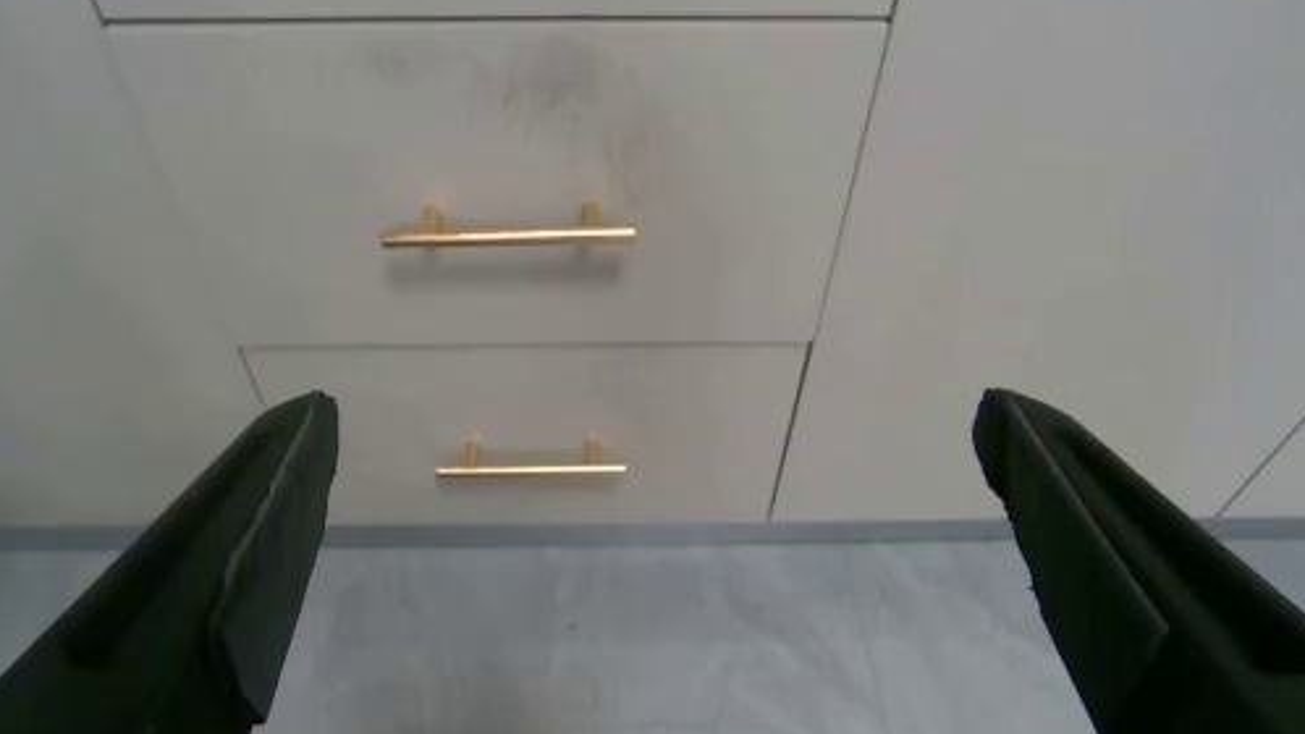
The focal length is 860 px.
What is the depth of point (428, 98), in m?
0.474
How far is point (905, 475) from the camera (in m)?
0.771
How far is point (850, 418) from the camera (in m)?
0.706
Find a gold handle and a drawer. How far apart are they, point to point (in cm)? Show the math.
Gold handle: at (593, 234), depth ≈ 52.9 cm
Drawer: at (331, 129), depth ≈ 48.7 cm
Offset across the image ≈ 15.7 cm
Depth offset = 52.9 − 48.7 = 4.2 cm
Straight-line distance = √(offset across the image² + depth offset²) = √(15.7² + 4.2²) = 16.3 cm
